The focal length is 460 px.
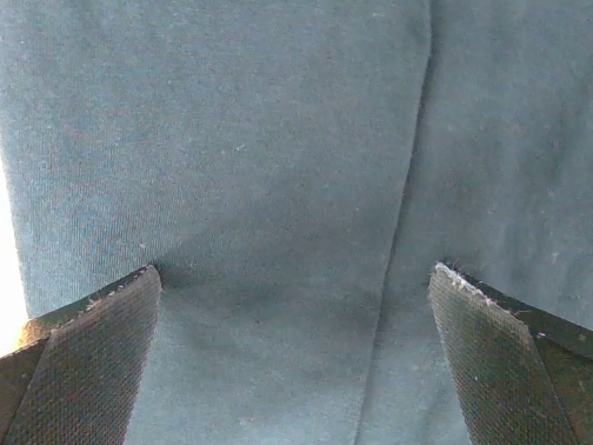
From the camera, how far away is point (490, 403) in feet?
0.35

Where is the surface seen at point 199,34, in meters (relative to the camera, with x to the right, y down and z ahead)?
(-0.026, -0.049, 0.119)

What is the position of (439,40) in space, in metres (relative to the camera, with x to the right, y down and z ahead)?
(0.038, -0.049, 0.120)

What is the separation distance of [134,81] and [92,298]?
0.191ft

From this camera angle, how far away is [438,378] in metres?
0.17

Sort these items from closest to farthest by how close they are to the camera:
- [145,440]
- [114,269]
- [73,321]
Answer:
[73,321] → [114,269] → [145,440]

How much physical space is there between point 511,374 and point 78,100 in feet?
0.41

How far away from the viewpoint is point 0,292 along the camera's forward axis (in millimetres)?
157

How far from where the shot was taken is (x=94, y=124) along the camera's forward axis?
4.95 inches

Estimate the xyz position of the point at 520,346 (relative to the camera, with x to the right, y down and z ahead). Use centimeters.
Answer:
(4.5, 2.5, 9.1)

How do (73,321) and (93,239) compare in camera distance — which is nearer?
(73,321)

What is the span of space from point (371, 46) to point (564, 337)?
82mm

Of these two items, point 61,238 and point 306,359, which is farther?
point 306,359

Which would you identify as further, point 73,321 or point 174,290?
point 174,290

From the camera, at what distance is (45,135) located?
0.12 m

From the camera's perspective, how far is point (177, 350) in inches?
6.21

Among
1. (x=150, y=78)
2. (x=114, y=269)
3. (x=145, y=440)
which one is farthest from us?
(x=145, y=440)

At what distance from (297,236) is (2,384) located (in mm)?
85

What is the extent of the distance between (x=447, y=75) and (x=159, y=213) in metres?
0.09

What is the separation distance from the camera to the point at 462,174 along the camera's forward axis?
0.13 m

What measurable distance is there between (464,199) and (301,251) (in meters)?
0.05

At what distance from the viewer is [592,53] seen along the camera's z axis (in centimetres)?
12.4

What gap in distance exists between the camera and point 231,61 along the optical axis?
12.1 centimetres
